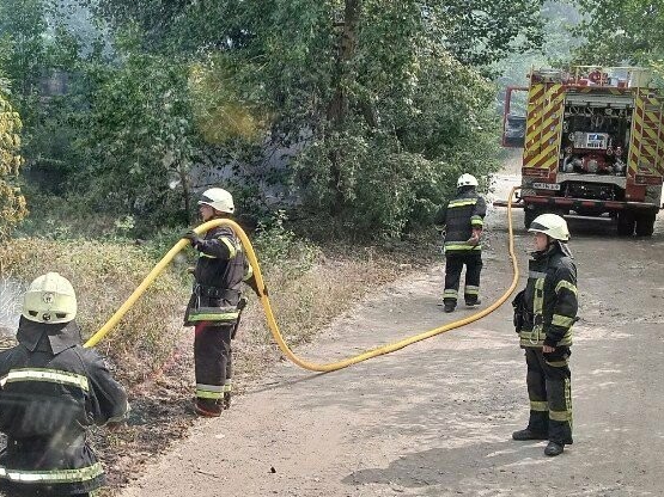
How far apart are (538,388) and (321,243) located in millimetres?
8313

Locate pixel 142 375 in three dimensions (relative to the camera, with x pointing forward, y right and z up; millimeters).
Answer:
(8792, -1368, -923)

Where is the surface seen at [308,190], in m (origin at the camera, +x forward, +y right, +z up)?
(16.10, -0.32, 0.76)

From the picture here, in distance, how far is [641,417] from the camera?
8.49 m

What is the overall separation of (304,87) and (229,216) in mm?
7019

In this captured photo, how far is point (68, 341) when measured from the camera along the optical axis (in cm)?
481

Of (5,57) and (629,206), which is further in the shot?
(629,206)

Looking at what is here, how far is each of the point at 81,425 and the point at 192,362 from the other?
186 inches

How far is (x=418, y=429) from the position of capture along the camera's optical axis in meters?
8.08

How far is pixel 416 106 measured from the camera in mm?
16908

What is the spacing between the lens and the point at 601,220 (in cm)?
2174

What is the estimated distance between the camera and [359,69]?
15.8 m

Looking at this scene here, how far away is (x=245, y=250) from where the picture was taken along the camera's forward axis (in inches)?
369

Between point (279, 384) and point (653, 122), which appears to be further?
point (653, 122)

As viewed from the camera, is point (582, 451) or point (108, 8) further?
point (108, 8)

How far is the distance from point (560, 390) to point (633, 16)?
49.0 ft

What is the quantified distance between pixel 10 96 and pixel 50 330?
449 inches

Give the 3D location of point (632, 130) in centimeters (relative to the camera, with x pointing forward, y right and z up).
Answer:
(1840, 440, 174)

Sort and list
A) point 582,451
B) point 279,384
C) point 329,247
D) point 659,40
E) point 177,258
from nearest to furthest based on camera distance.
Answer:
point 582,451, point 279,384, point 177,258, point 329,247, point 659,40

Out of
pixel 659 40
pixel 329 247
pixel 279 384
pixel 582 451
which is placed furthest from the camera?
pixel 659 40

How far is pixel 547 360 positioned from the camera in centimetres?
779

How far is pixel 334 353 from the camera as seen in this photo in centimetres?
1045

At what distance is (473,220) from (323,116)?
4056 mm
